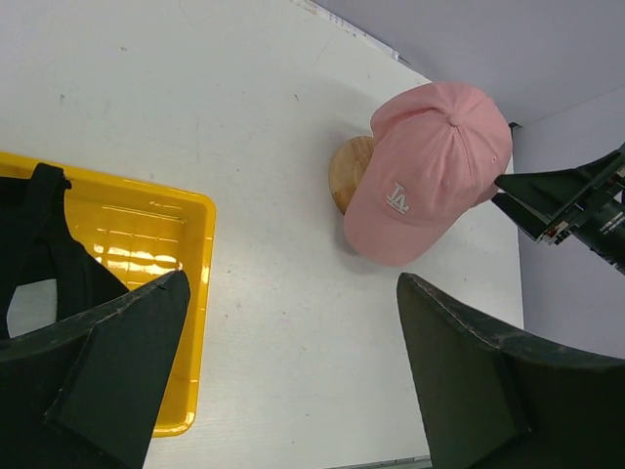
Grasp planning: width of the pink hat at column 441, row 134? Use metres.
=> Approximately 0.170 metres.
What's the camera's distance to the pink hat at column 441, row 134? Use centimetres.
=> Approximately 42.8 centimetres.
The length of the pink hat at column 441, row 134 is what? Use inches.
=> Approximately 9.9 inches.
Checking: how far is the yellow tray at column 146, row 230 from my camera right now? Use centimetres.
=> Approximately 44.4 centimetres.
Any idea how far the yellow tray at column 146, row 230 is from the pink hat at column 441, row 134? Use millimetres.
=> Approximately 354 millimetres.
